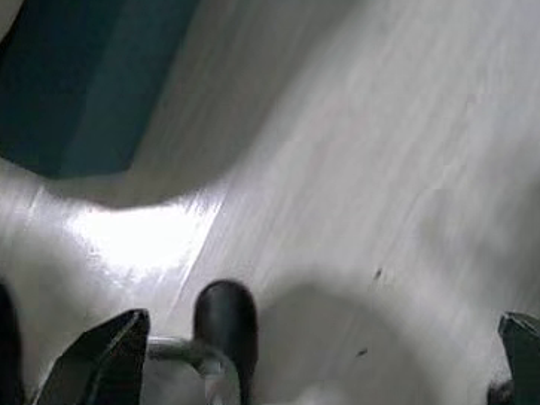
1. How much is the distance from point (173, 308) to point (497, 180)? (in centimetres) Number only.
35.6
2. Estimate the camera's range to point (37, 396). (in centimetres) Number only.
8.0
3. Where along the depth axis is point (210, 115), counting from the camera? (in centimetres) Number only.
61.9
